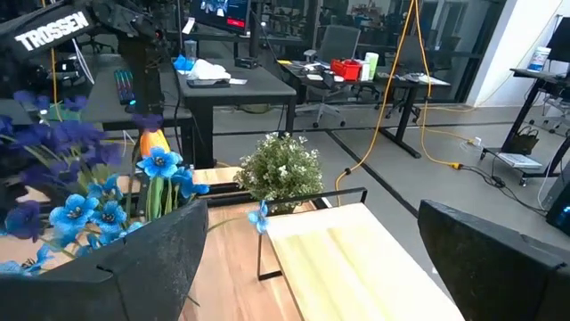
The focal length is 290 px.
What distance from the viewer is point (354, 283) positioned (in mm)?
385

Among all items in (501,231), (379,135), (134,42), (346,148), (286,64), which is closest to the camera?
(501,231)

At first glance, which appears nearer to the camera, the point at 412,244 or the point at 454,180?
the point at 412,244

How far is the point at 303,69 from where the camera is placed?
2606mm

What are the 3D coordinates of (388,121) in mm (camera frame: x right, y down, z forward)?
(1335, -526, 3918)

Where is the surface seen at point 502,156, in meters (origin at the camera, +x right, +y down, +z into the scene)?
(2.240, -0.041, 3.015)

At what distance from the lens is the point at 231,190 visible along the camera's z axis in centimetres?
76.2

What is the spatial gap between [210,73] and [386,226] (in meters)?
1.596

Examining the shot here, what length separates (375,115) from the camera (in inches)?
162.04

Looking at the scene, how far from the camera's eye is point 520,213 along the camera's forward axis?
2.389 meters

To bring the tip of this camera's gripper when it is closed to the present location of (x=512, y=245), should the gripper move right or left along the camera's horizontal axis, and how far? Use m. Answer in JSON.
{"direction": "right", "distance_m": 0.043}

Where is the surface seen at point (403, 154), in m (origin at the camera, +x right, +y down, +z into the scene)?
(1.235, -0.063, 3.140)

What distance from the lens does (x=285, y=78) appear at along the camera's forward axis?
9.932ft

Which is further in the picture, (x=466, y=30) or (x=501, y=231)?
(x=466, y=30)

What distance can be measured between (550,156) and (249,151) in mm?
3494

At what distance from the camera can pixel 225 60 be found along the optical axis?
1556 millimetres

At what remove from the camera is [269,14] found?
3.277 meters

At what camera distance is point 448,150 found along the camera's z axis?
336.8 cm

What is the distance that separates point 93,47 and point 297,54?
2190mm

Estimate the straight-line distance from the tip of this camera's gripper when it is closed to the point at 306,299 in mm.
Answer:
291

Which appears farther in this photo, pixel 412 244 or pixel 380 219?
pixel 380 219

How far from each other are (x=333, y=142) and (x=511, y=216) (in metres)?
1.728

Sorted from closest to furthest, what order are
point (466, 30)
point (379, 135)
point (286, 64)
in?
1. point (286, 64)
2. point (379, 135)
3. point (466, 30)

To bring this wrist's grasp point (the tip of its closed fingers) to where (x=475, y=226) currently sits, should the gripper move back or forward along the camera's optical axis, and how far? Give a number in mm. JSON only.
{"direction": "back", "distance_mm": 29}

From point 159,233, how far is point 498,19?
20.140ft

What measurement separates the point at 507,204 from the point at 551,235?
383 mm

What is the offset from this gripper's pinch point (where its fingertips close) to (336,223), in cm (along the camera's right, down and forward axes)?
(6.6, 8.7, 37.7)
